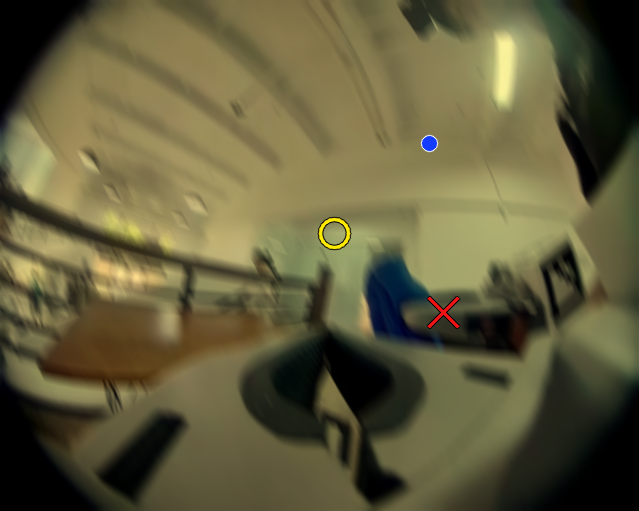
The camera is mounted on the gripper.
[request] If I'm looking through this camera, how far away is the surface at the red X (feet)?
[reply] 0.3 feet.
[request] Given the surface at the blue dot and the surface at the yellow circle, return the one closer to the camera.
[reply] The surface at the blue dot.
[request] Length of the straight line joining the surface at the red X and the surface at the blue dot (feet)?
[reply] 9.1 feet.
